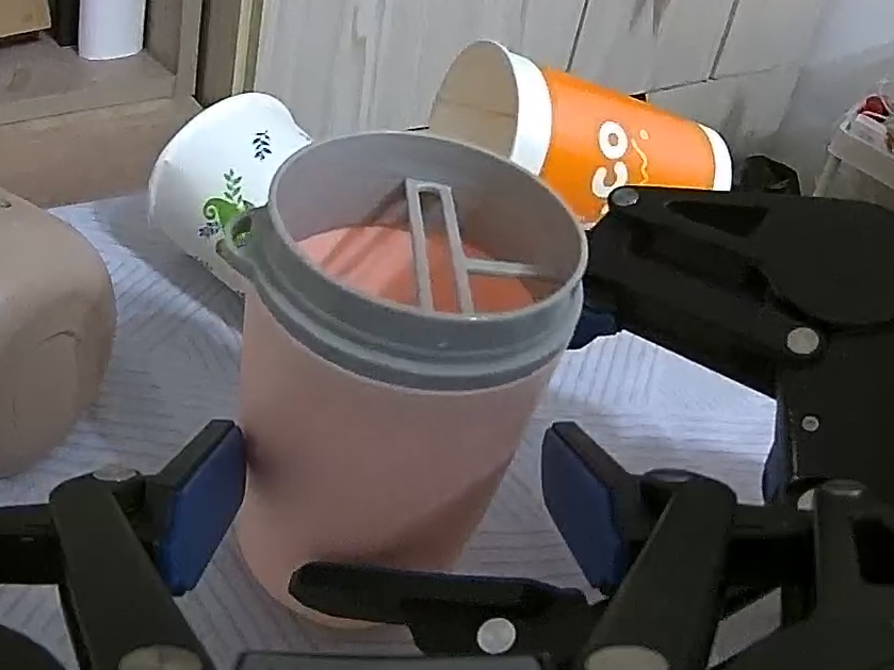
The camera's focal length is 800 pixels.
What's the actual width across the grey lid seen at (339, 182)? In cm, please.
5.8 centimetres.
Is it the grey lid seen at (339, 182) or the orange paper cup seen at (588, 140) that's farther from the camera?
The orange paper cup.
